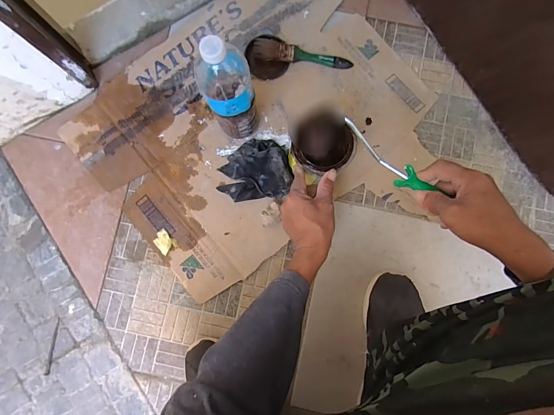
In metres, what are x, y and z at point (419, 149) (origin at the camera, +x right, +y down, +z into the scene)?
(0.287, -0.116, 0.623)

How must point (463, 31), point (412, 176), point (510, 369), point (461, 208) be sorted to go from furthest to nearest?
point (463, 31) → point (412, 176) → point (461, 208) → point (510, 369)

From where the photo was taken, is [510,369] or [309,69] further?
[309,69]

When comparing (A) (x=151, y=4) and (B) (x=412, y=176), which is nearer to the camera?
(B) (x=412, y=176)

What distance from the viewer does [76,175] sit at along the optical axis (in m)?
0.63

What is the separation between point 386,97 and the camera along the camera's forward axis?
642 millimetres

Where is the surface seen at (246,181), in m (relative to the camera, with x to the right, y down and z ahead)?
(-0.060, -0.051, 0.616)

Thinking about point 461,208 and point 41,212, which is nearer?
point 461,208

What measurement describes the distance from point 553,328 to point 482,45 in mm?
558

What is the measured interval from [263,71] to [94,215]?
0.45 m

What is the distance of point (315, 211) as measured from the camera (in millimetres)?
446

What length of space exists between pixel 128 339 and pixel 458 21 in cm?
88.0

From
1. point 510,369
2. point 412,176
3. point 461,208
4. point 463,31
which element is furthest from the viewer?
point 463,31

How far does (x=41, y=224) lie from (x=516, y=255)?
78.4 cm

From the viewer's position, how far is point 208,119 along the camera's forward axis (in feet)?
2.09

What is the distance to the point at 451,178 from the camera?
1.176 feet

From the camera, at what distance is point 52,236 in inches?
24.52

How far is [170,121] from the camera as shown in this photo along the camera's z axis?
63.9cm

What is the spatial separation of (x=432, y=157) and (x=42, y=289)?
821 mm

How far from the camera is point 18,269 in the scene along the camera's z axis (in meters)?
0.62

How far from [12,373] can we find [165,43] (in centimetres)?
72.4

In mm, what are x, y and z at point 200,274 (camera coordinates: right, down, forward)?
(-150, 131, 607)

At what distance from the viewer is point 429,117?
643 millimetres
